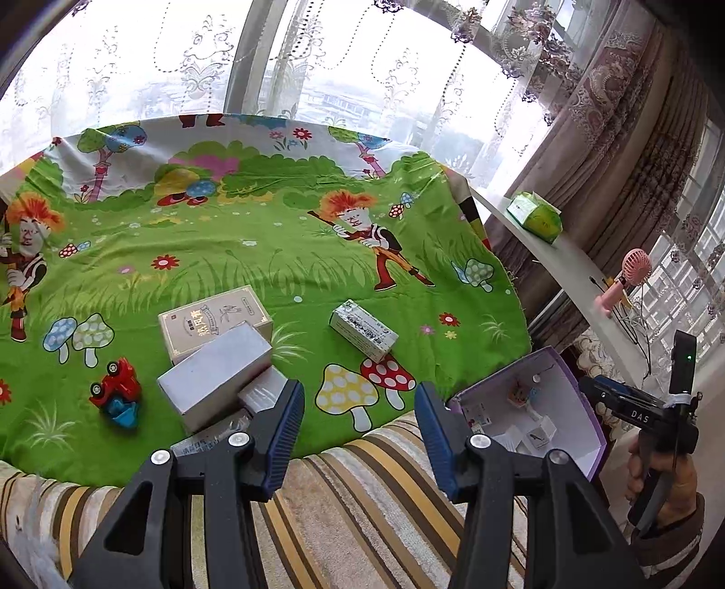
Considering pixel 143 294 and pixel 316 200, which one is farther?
pixel 316 200

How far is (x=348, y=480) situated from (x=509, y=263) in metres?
1.209

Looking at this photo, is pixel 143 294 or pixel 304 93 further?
pixel 304 93

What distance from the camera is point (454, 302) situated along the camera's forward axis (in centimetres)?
42.9

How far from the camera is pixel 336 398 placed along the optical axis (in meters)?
0.265

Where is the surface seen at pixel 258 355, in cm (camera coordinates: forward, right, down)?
(19.6, -7.3, 3.1)

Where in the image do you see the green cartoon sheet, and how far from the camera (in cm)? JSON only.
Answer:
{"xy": [271, 253], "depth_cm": 37.3}

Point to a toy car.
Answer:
(115,392)

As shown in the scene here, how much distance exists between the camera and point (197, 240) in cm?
34.6

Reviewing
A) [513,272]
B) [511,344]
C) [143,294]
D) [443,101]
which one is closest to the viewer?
[143,294]

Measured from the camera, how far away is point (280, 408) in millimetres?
94

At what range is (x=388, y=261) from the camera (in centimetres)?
44.9

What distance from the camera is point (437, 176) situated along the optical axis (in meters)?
0.500

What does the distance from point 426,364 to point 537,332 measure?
0.765 meters

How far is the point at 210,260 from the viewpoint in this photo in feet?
1.080

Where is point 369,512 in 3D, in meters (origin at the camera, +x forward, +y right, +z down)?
(0.137, 0.007, 0.119)

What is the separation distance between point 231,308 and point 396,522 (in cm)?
21.2

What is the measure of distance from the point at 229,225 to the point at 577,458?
76.1 centimetres

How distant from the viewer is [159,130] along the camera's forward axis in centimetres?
36.7
